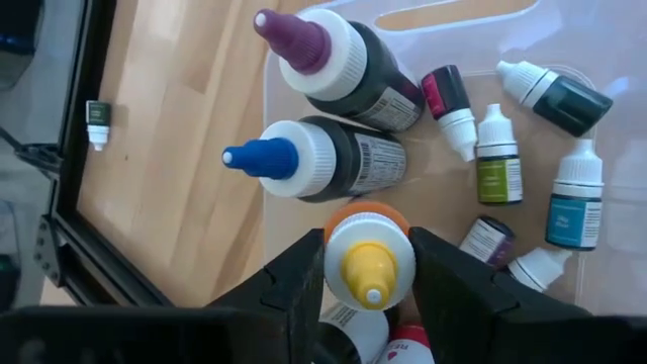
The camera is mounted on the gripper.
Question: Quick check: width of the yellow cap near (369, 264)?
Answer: ~1.4 centimetres

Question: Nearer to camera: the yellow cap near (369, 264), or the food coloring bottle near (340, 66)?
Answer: the yellow cap

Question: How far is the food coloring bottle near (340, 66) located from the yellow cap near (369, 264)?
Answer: ~6.2 centimetres

